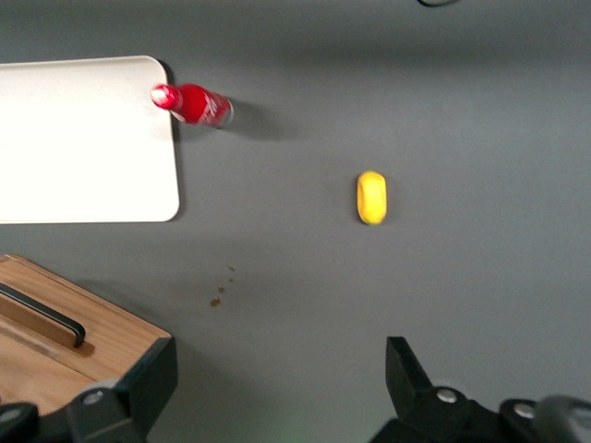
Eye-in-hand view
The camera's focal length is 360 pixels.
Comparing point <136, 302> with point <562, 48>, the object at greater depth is point <136, 302>.
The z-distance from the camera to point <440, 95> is 53.7 centimeters.
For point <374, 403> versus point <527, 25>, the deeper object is point <374, 403>.
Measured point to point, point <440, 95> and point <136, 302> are 62.6 centimeters apart.
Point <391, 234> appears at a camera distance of 58.6 centimeters.
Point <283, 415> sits 67.2 centimeters from the camera.
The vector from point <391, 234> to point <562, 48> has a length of 36.5 centimeters.
